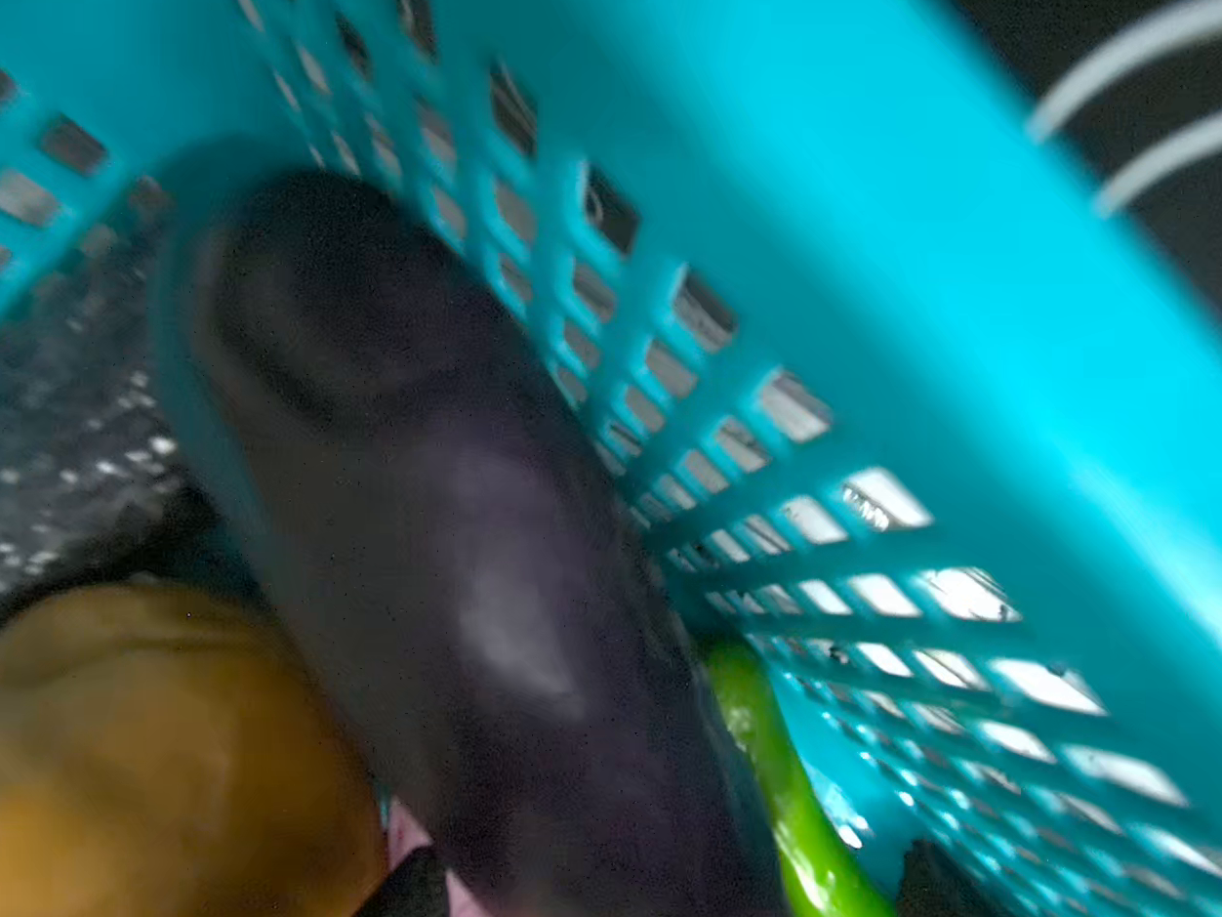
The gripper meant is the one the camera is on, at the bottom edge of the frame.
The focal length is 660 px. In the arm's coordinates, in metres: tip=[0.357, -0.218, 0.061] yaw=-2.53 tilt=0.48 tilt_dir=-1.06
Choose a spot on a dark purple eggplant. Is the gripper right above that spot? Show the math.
Dark purple eggplant: pixel (386, 446)
Going straight down, the gripper lands at: (670, 883)
Offset right in the picture ≈ -0.029 m
Offset up in the picture ≈ 0.056 m
Picture right, in the arm's axes = (cos(yaw), sin(yaw)) = (cos(-2.53), sin(-2.53)) = (-0.819, -0.574)
Picture up, in the arm's axes = (-sin(yaw), cos(yaw)) = (0.574, -0.819)
Move = offset right × picture right + offset up × picture up = -0.029 × (-0.819, -0.574) + 0.056 × (0.574, -0.819) = (0.056, -0.029) m
New position = tip + move = (0.357, -0.218) + (0.056, -0.029) = (0.413, -0.247) m
Distance to move = √(0.056² + (-0.029)²) = 0.063 m
Lined up (within 0.02 m)? 0.063 ≥ 0.02, so no
